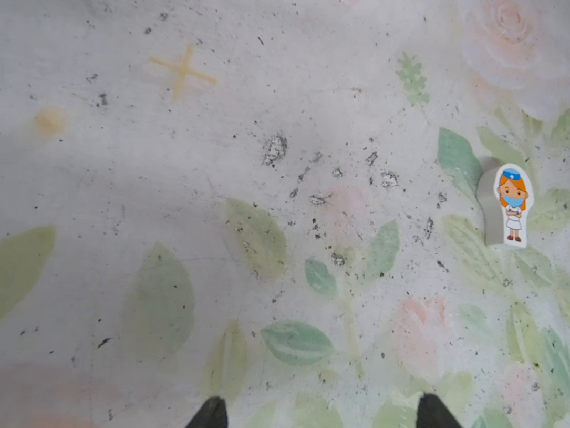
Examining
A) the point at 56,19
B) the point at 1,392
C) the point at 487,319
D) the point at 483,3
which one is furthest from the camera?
the point at 483,3

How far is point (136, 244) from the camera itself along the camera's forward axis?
17.1 cm

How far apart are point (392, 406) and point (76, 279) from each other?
0.162 meters

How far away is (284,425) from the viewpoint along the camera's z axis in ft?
0.555

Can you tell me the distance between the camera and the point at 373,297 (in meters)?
0.190

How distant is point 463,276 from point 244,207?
0.137 meters

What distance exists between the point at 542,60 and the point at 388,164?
17.1 centimetres

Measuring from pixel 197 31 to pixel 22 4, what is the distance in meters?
0.077

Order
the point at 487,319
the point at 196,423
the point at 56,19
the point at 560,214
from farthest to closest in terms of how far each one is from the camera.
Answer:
the point at 560,214, the point at 487,319, the point at 56,19, the point at 196,423

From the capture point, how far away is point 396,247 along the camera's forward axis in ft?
0.652

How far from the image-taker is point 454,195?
21.5 cm

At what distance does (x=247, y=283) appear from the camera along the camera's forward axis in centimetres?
17.7

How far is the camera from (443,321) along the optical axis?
0.645 feet

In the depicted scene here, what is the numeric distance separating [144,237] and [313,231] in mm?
82

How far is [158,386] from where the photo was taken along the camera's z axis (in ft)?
0.531

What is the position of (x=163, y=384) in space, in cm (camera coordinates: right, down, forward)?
(-5.2, 7.0, 16.2)

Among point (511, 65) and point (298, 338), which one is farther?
point (511, 65)

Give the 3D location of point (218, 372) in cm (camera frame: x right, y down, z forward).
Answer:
(-3.0, 6.8, 16.8)

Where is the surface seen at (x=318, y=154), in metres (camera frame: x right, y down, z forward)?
(0.020, -0.031, 0.199)

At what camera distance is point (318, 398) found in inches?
6.87

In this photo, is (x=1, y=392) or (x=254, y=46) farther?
(x=254, y=46)

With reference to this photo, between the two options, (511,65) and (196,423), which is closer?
(196,423)

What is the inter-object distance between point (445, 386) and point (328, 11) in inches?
8.63
